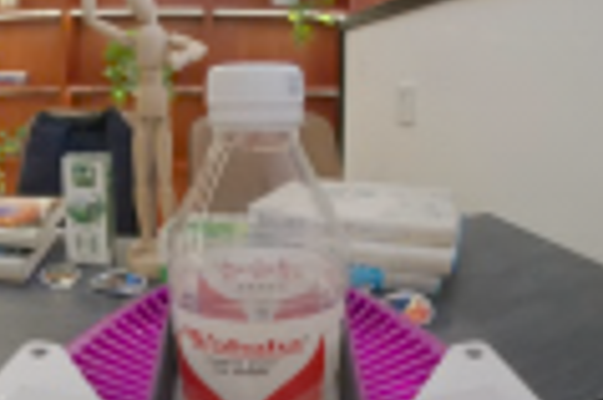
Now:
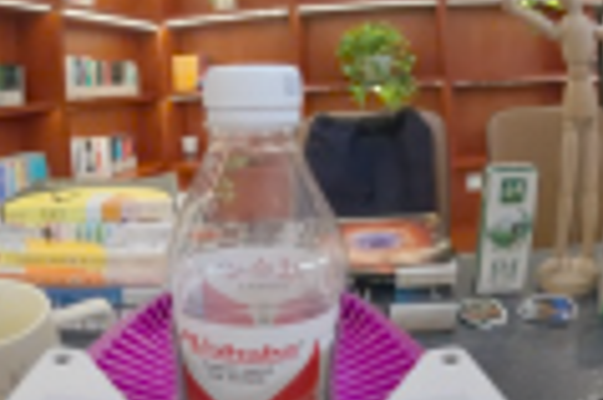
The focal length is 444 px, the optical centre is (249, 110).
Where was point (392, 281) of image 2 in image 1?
out of view
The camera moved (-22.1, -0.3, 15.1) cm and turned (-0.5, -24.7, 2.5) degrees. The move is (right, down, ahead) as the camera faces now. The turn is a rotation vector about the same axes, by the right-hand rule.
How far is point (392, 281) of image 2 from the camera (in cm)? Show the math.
Match in image 1: out of view, so can't triangulate
Depth ~ 37.9 cm
